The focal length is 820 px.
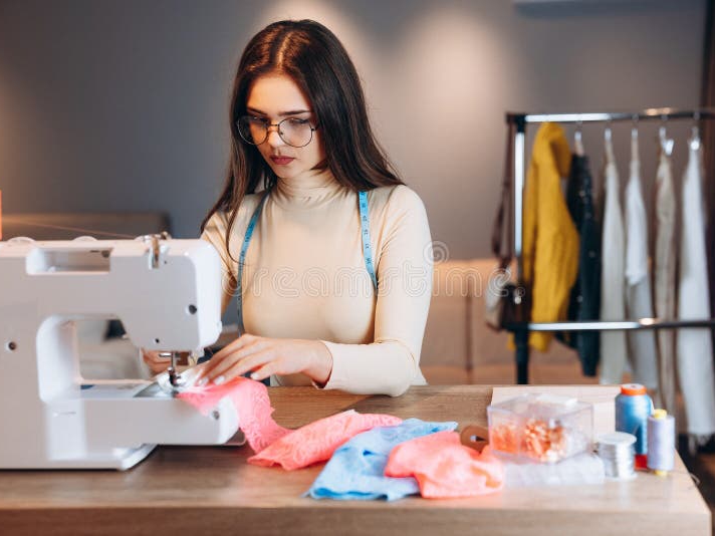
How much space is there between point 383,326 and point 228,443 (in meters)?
0.45

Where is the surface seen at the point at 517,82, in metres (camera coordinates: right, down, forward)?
(0.76, -0.88, 3.89)

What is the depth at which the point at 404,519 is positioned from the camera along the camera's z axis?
1053 millimetres

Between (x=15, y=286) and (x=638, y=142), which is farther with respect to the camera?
(x=638, y=142)

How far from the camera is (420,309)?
1.68 meters

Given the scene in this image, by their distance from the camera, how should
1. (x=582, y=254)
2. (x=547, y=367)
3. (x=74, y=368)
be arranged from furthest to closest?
(x=547, y=367)
(x=582, y=254)
(x=74, y=368)

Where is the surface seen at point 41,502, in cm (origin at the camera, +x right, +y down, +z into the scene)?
(-43, 32, 113)

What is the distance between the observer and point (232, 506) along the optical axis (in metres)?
1.07

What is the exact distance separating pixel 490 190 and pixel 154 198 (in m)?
1.64

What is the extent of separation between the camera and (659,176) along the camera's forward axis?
2938 mm

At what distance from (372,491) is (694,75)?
3.37 meters

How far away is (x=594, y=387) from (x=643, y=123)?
2498 millimetres

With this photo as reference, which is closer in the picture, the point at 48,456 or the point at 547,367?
the point at 48,456

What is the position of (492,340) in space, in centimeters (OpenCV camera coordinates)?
(63, 34, 385)

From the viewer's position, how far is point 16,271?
1247 millimetres

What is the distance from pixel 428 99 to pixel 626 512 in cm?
306

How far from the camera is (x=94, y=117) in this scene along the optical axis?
401 centimetres

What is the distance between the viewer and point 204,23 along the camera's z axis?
148 inches

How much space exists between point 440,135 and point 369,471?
2.91 metres

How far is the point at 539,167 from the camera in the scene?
2.97 metres

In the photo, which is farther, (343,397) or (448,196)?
(448,196)

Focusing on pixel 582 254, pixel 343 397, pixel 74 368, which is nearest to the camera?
pixel 74 368

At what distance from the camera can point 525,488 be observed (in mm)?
1099
